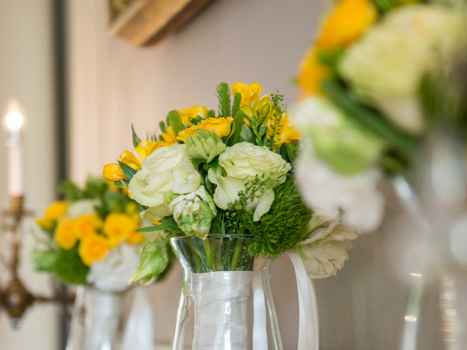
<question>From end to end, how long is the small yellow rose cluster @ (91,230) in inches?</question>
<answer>From one end to the other, the small yellow rose cluster @ (91,230) is roughly 5.3 inches.</answer>
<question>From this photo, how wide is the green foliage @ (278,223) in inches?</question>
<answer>From the image, the width of the green foliage @ (278,223) is estimated at 2.7 inches.</answer>
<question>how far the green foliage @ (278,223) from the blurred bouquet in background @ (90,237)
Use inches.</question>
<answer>Measured point to point, the green foliage @ (278,223) and the blurred bouquet in background @ (90,237) are 15.6 inches apart.</answer>
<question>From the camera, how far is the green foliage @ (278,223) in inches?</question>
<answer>The depth at the green foliage @ (278,223) is 29.0 inches.</answer>
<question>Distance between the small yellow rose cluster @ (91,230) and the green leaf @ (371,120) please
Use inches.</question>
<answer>The segment joining the small yellow rose cluster @ (91,230) and the green leaf @ (371,120) has a length of 23.1 inches.</answer>
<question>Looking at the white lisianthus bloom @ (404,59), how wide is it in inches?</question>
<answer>The white lisianthus bloom @ (404,59) has a width of 2.8 inches.</answer>
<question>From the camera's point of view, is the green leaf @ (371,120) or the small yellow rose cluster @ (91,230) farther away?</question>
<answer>Of the small yellow rose cluster @ (91,230) and the green leaf @ (371,120), the more remote from the camera is the small yellow rose cluster.</answer>
